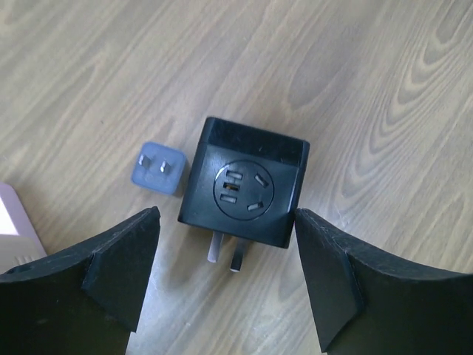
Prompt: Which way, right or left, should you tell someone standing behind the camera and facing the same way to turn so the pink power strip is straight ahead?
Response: left

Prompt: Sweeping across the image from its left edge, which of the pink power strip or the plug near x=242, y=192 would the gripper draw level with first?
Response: the pink power strip

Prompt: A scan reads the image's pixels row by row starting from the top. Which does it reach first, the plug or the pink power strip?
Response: the plug

